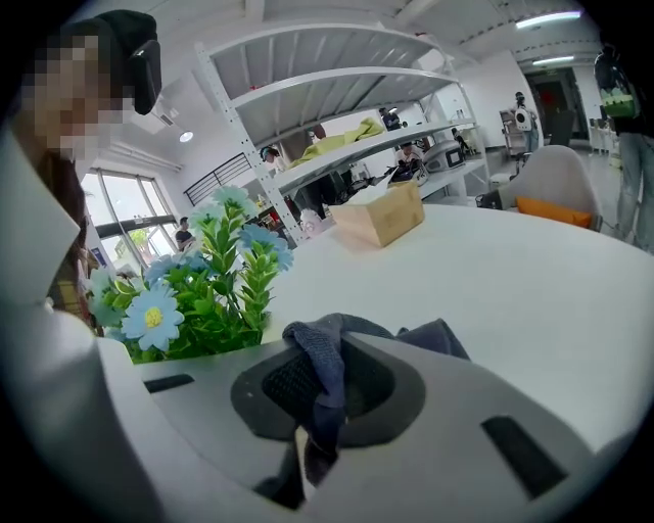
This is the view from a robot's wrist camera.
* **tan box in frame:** yes
